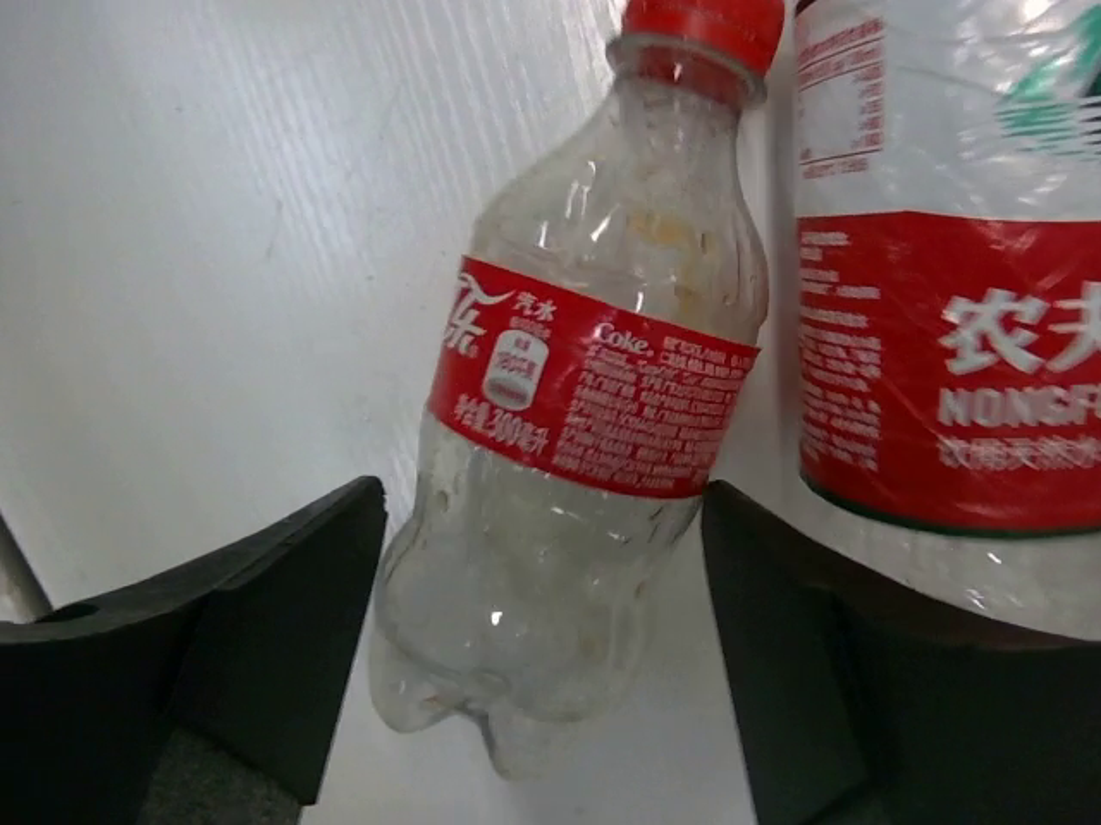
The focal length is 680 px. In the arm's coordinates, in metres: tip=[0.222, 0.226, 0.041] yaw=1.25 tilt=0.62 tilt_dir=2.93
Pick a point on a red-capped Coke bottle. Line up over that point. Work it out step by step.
Red-capped Coke bottle: pixel (577, 464)
Spot straight below the gripper: (539, 494)
Error right in the picture ≈ 0.011 m
Error up in the picture ≈ 0.018 m
Picture right, in the arm's axes = (cos(yaw), sin(yaw)) = (cos(1.25), sin(1.25)) = (0.315, 0.949)
Picture up, in the arm's axes = (-sin(yaw), cos(yaw)) = (-0.949, 0.315)
Move = error right × picture right + error up × picture up = 0.011 × (0.315, 0.949) + 0.018 × (-0.949, 0.315) = (-0.014, 0.016) m
Target = tip + move = (0.222, 0.226) + (-0.014, 0.016) = (0.208, 0.242) m
Distance to move = √((-0.014)² + 0.016²) = 0.021 m
Lined up to begin with (within 0.02 m)? 0.021 ≥ 0.02, so no
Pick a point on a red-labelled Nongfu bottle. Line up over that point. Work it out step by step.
Red-labelled Nongfu bottle: pixel (947, 327)
Spot straight below the gripper: (539, 494)
Error right in the picture ≈ 0.068 m
Error up in the picture ≈ 0.042 m
Picture right, in the arm's axes = (cos(yaw), sin(yaw)) = (cos(1.25), sin(1.25)) = (0.315, 0.949)
Picture up, in the arm's axes = (-sin(yaw), cos(yaw)) = (-0.949, 0.315)
Move = error right × picture right + error up × picture up = 0.068 × (0.315, 0.949) + 0.042 × (-0.949, 0.315) = (-0.018, 0.078) m
Target = tip + move = (0.222, 0.226) + (-0.018, 0.078) = (0.204, 0.304) m
Distance to move = √((-0.018)² + 0.078²) = 0.080 m
Lined up to begin with (within 0.02 m)? 0.080 ≥ 0.02, so no
